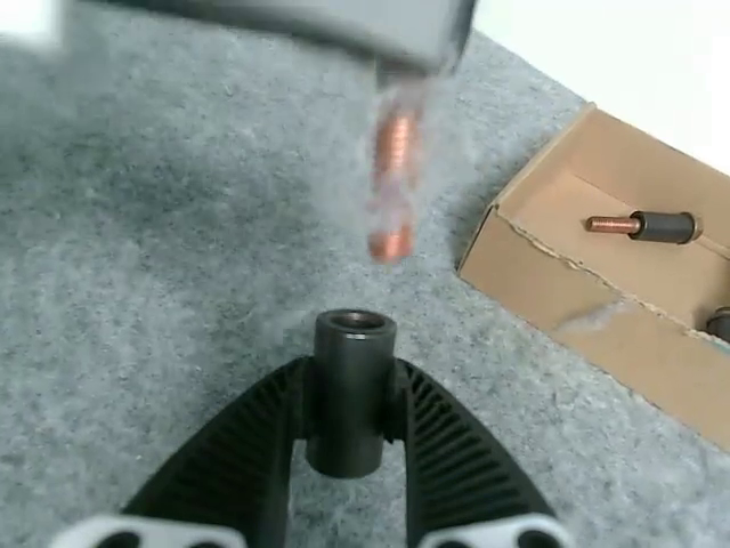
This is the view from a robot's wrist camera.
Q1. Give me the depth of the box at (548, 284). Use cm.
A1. Around 24.0 centimeters

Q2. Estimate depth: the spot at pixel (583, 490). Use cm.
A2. Around 20.7 centimeters

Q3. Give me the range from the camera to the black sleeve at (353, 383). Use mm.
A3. Around 111 millimeters

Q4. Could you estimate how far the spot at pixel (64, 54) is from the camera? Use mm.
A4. Around 327 millimeters

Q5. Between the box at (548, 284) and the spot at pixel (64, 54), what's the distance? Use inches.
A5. Around 12.8 inches

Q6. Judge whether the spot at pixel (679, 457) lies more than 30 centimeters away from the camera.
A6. No

